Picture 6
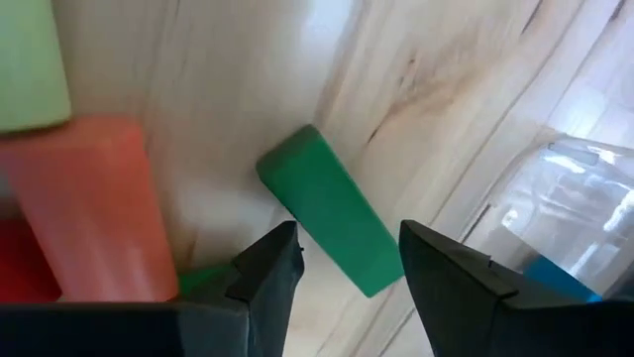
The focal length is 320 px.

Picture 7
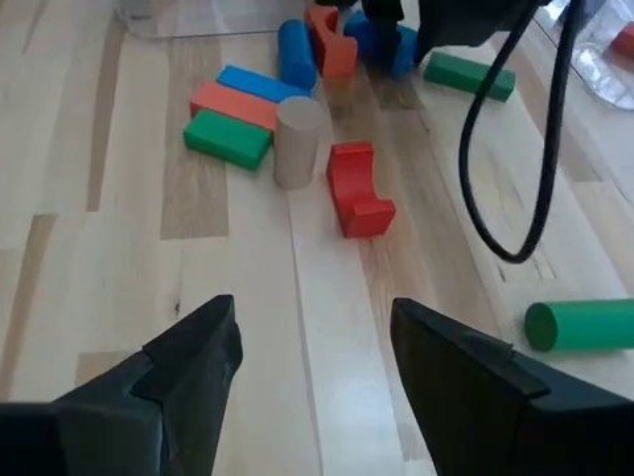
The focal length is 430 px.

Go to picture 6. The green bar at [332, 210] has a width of 2.2 centimetres.
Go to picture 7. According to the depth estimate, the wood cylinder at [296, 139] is 27.1 centimetres from the camera.
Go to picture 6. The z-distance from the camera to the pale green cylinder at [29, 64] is 6.7 centimetres.
